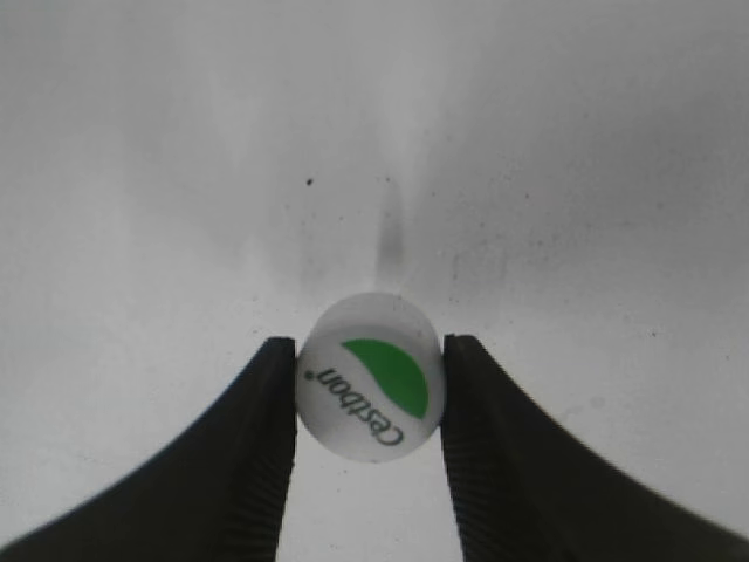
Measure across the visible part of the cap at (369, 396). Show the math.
Physical size ≈ 3.4 cm
Opposite edges: (367, 461), (374, 293)
Apparent size = √((374 - 367)² + (461 - 293)²) = 168 px
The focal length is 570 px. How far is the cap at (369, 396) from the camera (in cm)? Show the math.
Depth = focal length · physical size / apparent size = 570 · 3.4 / 168 = 11.5 cm
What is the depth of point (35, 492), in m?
0.176
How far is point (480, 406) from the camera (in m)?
0.090
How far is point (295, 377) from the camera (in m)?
0.113
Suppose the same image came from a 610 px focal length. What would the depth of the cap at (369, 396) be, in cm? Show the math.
Depth = focal length · physical size / apparent size = 610 · 3.4 / 168 = 12.3 cm
